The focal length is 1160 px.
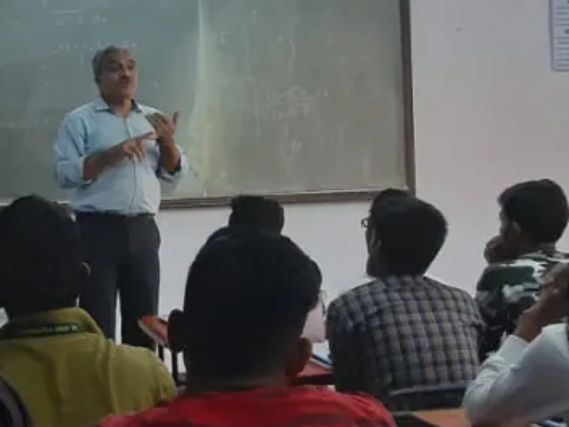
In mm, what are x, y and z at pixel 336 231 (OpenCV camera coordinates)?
(244, 87, 5800)

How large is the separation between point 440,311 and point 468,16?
11.3ft

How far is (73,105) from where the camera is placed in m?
5.24

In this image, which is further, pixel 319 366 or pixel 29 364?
pixel 319 366

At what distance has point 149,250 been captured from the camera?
15.7 feet

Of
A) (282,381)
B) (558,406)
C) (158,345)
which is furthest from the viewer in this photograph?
(158,345)

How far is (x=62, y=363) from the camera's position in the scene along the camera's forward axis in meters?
1.93

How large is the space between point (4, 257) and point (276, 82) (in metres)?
3.63

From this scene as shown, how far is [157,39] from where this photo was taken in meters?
5.39

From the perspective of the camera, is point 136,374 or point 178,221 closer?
point 136,374

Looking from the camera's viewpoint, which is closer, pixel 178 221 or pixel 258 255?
pixel 258 255

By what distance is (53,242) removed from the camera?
2117mm

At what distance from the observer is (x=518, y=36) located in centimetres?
617

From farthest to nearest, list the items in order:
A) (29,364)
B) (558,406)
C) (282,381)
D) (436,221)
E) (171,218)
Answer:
(171,218)
(436,221)
(558,406)
(29,364)
(282,381)

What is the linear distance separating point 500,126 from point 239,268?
468 cm

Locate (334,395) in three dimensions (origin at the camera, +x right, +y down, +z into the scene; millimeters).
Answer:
(63, 240, 1558)

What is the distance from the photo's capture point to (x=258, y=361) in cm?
158

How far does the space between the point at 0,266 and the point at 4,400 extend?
1.23 meters

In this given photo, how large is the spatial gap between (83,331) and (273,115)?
12.1 feet

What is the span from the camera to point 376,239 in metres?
3.06

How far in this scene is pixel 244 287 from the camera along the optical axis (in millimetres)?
1610

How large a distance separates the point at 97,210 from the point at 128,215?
128 millimetres

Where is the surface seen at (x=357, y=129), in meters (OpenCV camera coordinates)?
(0.35, -0.41, 5.78)
